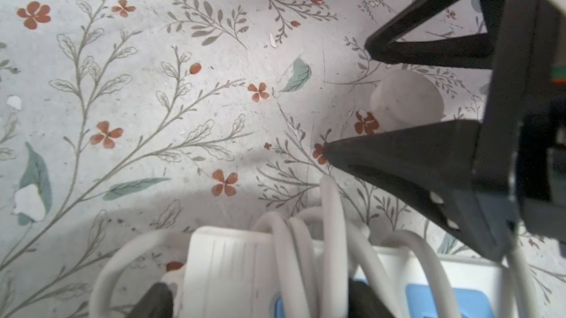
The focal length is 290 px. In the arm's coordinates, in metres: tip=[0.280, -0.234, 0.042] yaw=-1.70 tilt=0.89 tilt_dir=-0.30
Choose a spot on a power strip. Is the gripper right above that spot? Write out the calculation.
Power strip: pixel (229, 287)
Going straight down, the gripper lands at: (266, 296)
Offset right in the image ≈ -0.012 m
Offset up in the image ≈ 0.002 m
Image right, in the arm's axes = (cos(yaw), sin(yaw)) = (cos(-1.70), sin(-1.70)) = (-0.129, -0.992)
Image up, in the arm's axes = (-sin(yaw), cos(yaw)) = (0.992, -0.129)
Move = offset right × image right + offset up × image up = -0.012 × (-0.129, -0.992) + 0.002 × (0.992, -0.129) = (0.004, 0.012) m
Target = tip + move = (0.280, -0.234) + (0.004, 0.012) = (0.284, -0.222) m
Distance to move = √(0.004² + 0.012²) = 0.013 m
Lined up (within 0.02 m)? 0.013 < 0.02, so yes
